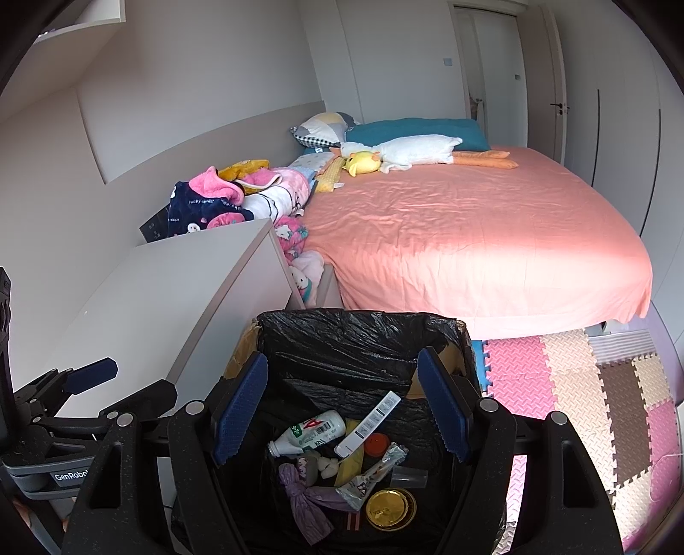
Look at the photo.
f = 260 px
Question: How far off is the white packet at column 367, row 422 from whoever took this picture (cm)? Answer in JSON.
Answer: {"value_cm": 39.4}

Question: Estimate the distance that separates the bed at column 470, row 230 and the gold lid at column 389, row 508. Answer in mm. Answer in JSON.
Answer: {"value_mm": 829}

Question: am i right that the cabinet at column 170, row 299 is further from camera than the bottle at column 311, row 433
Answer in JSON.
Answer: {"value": false}

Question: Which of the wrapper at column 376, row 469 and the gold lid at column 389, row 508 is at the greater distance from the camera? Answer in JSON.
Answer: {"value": "wrapper"}

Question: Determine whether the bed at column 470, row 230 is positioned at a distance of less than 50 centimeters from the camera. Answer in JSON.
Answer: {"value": false}

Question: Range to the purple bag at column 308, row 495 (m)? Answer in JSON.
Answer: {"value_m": 0.314}

